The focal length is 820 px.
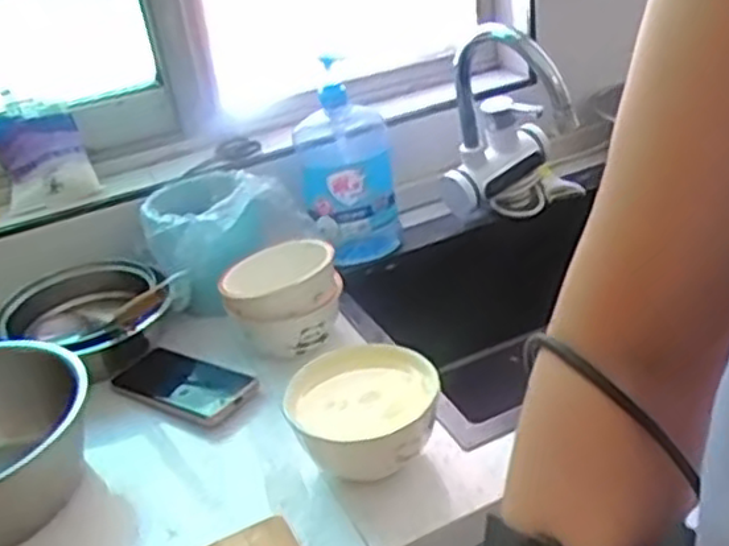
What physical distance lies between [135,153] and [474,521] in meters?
0.65

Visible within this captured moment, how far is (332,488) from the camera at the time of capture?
75.6 cm

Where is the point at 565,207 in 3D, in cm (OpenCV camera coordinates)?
(28.3, -9.2, 114.3)

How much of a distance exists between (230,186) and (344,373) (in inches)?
13.07

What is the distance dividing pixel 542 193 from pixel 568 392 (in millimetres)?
888

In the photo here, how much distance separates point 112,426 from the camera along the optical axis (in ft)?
3.02

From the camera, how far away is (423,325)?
108.4cm

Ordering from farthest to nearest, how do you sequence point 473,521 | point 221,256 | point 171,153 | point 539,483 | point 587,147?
1. point 587,147
2. point 171,153
3. point 221,256
4. point 473,521
5. point 539,483

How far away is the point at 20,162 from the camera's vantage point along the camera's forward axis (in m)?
0.99

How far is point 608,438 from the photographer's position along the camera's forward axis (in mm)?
341

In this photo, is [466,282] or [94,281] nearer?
[94,281]

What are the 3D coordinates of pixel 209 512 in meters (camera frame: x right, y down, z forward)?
(-0.148, 0.229, 0.795)

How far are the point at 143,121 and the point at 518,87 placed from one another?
549 mm

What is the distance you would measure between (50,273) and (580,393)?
2.589 feet

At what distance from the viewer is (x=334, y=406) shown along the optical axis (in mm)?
753

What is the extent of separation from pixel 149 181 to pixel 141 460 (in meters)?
0.35

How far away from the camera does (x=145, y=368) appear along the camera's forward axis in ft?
3.06

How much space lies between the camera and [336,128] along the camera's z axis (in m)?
1.08

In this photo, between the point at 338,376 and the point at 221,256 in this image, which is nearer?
the point at 338,376

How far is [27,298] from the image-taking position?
0.96 metres

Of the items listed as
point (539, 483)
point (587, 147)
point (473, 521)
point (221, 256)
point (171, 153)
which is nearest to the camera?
point (539, 483)

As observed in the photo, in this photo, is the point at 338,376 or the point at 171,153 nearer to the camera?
the point at 338,376

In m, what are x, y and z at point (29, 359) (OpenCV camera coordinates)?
(-0.334, 0.086, 0.838)
